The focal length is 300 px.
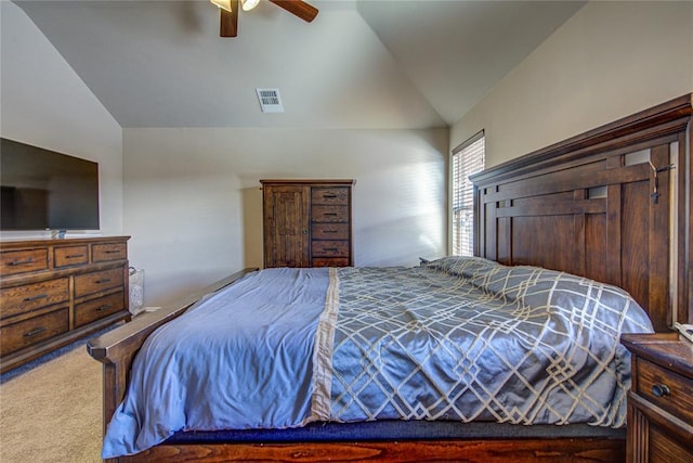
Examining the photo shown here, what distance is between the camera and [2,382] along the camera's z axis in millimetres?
2197

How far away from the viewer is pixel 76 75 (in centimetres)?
333

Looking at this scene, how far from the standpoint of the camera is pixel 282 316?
1.36 metres

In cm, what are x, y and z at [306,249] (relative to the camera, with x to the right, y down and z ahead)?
(-45, 21, 350)

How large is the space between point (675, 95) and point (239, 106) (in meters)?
3.72

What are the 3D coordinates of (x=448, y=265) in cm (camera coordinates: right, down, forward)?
(82, 27, 245)

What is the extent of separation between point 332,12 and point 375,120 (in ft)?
4.42

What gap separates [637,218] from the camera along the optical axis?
4.17 ft

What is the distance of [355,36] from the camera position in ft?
9.66

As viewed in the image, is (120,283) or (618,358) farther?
(120,283)

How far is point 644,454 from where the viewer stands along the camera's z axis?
3.01 feet

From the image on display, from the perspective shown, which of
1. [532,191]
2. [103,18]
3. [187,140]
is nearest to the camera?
[532,191]

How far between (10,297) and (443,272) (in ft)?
10.7

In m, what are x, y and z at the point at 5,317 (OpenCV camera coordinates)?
(-2.46, 0.62, 2.20)

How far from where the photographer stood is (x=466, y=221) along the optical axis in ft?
11.3

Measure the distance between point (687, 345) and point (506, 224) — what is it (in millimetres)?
1420

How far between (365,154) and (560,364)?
130 inches

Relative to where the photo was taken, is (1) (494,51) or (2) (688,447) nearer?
(2) (688,447)

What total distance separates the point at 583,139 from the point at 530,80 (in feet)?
3.18

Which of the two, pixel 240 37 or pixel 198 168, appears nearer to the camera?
pixel 240 37

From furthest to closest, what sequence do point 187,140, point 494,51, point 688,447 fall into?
1. point 187,140
2. point 494,51
3. point 688,447

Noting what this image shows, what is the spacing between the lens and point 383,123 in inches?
153

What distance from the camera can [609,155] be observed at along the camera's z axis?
1393mm
